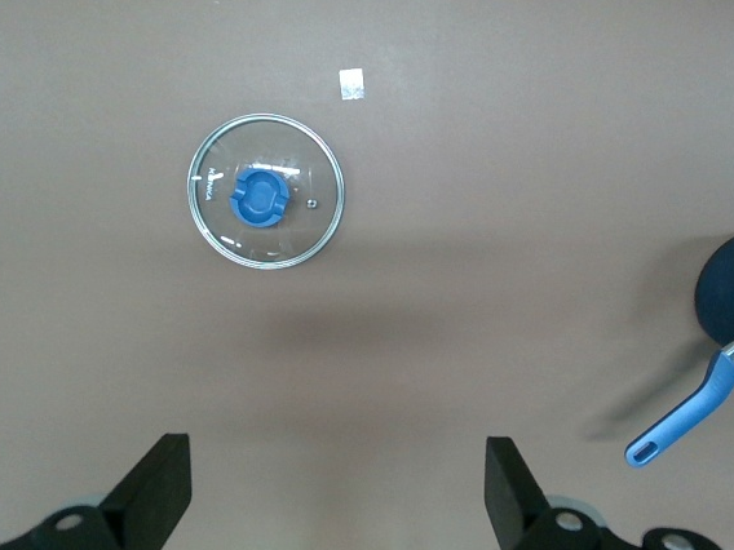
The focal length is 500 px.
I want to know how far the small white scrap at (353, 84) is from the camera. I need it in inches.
About 21.0 inches from the camera.
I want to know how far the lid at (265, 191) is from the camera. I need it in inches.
About 21.0 inches from the camera.
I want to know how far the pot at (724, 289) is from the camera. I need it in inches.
About 22.2 inches from the camera.
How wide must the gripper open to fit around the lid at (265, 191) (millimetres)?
I'd put it at 172 millimetres.
